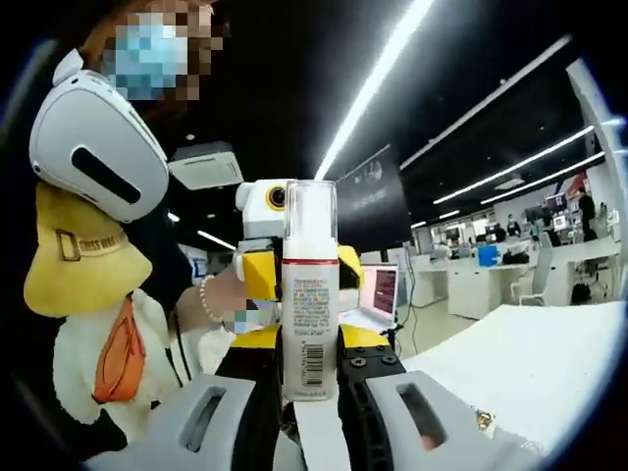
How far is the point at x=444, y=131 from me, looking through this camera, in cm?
Approx. 232.6 cm.

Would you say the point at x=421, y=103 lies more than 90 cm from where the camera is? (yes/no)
Yes.

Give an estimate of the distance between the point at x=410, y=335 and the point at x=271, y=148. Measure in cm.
Approx. 319.3 cm.

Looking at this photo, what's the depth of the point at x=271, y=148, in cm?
Approx. 269.3 cm.

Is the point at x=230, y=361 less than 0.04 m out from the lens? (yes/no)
No.

